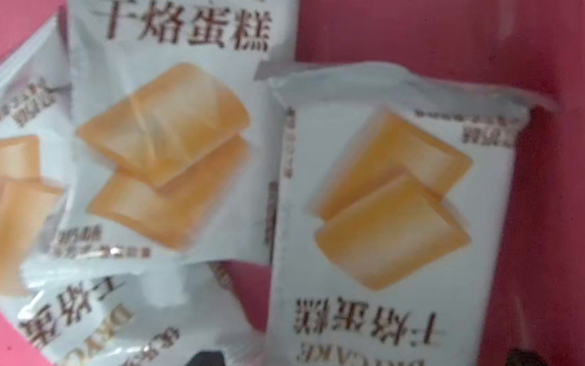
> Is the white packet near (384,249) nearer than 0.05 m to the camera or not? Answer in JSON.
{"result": false}
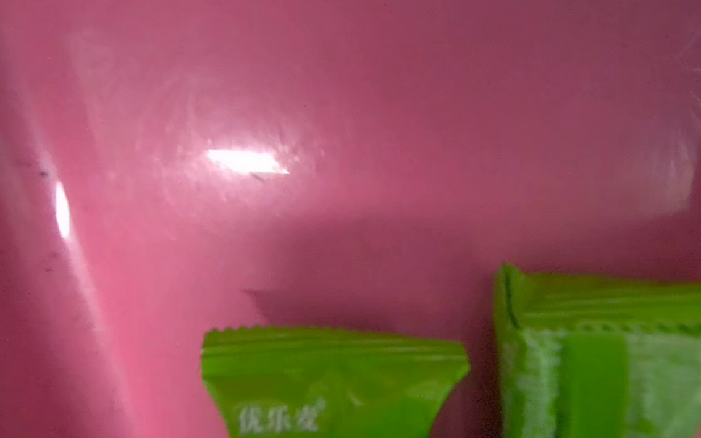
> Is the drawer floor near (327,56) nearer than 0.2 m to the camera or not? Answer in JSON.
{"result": true}
